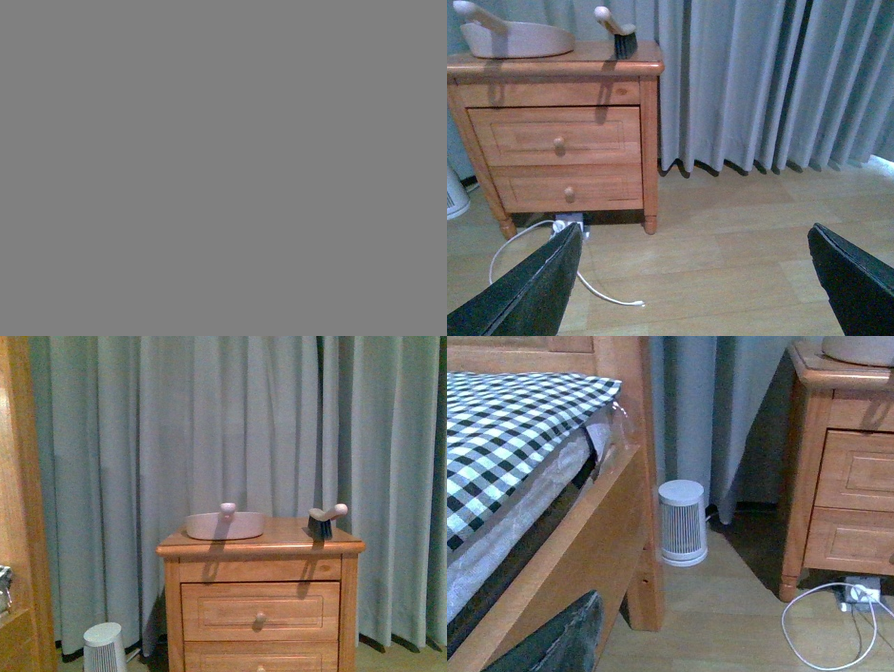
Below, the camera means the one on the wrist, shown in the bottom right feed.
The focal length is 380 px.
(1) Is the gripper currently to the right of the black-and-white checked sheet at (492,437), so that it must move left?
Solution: Yes.
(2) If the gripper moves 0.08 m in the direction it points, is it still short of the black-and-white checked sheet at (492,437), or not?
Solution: Yes.
